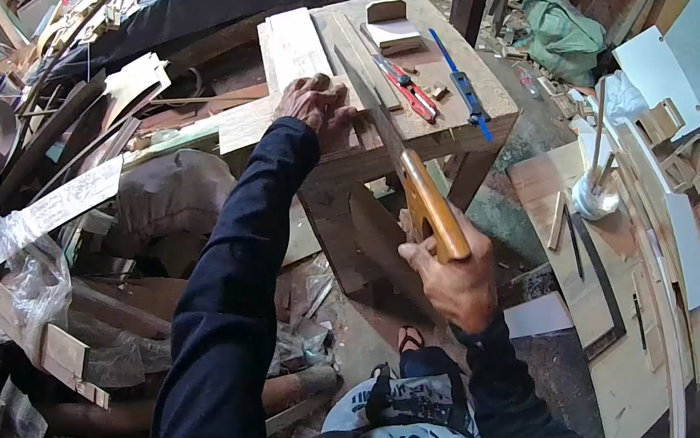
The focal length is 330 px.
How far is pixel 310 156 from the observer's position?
0.41 metres

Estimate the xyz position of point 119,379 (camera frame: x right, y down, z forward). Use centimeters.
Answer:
(-57.1, 41.1, 58.6)

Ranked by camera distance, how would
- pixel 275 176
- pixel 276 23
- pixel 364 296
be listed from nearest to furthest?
pixel 275 176 → pixel 276 23 → pixel 364 296

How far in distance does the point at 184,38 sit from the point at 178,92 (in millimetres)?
331

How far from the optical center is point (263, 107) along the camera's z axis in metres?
0.47

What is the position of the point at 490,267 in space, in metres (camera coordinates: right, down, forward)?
(0.130, 0.046, 0.282)

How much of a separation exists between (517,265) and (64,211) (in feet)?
5.46

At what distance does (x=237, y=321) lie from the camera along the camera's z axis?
27.4 centimetres

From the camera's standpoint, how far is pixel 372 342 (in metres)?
1.28

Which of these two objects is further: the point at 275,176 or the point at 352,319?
the point at 352,319

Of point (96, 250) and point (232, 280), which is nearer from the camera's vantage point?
point (232, 280)

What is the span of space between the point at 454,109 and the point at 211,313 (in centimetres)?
44.9

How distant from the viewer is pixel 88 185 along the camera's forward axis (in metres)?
0.57

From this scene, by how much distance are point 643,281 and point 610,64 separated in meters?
1.86

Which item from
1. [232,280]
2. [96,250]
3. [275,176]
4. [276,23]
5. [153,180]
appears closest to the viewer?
[232,280]

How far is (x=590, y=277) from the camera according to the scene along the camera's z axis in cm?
45.0

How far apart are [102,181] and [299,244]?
925 millimetres

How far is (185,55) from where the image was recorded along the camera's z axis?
5.331ft

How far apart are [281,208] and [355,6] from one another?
0.53 m

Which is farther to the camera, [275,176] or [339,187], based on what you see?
[339,187]

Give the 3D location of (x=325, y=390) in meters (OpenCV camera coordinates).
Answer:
(-0.094, 0.672, 1.146)

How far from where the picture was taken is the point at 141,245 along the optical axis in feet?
3.65

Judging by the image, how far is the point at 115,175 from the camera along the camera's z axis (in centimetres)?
58.8
